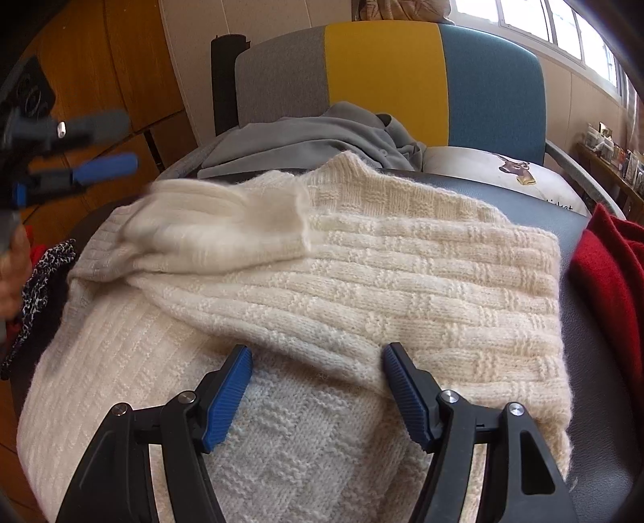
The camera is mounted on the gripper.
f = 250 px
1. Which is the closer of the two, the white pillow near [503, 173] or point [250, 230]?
point [250, 230]
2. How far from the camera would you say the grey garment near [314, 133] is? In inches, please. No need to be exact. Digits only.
22
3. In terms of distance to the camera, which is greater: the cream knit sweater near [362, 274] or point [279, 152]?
point [279, 152]
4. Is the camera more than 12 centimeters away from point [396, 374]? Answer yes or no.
No
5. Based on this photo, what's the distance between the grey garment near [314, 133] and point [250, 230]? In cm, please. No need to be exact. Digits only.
50
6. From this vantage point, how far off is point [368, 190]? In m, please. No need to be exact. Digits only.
0.20
